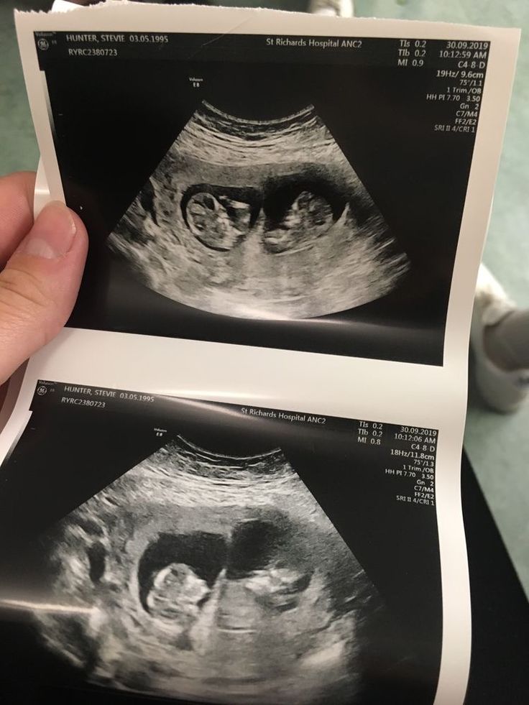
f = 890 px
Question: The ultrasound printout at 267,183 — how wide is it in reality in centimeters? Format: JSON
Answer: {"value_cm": 9.8}

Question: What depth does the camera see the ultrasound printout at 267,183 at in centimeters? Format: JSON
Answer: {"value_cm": 21.2}

